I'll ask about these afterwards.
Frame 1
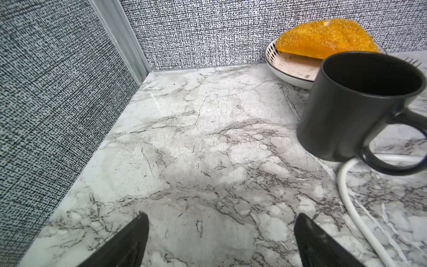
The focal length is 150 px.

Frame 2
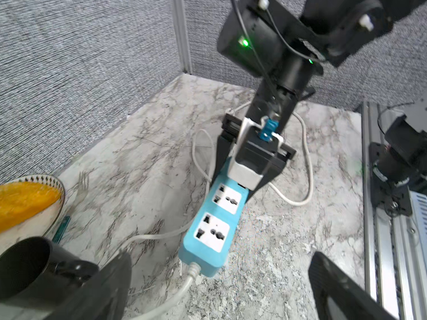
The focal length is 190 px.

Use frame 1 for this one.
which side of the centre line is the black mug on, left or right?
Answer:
right
